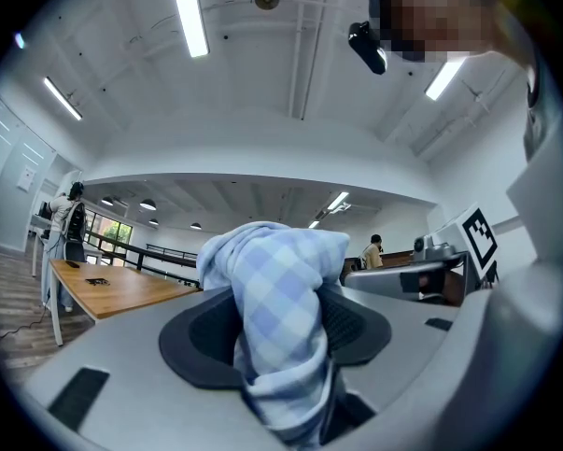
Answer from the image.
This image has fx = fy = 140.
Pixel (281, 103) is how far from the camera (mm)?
1931 mm

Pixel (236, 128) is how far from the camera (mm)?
1926 mm

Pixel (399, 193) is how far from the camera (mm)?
1789 mm

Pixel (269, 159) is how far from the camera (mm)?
1797 mm

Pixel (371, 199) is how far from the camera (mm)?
3994 mm

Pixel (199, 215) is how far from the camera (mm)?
6684 mm

